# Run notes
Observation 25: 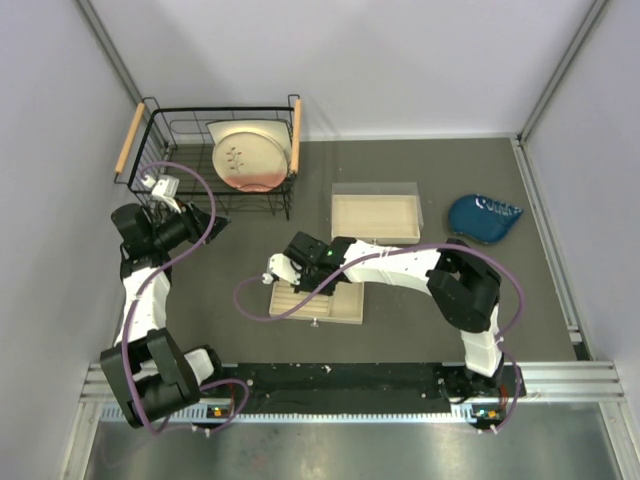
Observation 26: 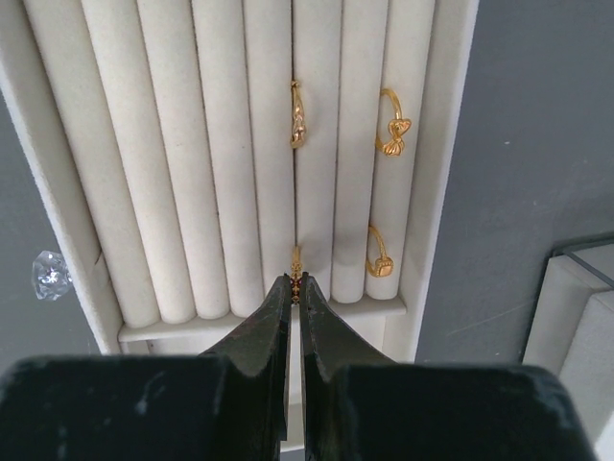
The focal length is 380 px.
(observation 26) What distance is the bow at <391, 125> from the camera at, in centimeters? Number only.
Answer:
12.1
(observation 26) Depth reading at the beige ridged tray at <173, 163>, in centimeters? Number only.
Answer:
13.0
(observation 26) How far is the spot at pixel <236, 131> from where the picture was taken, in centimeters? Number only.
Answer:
12.8
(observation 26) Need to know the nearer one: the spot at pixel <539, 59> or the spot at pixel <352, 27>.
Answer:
spot at pixel <352, 27>
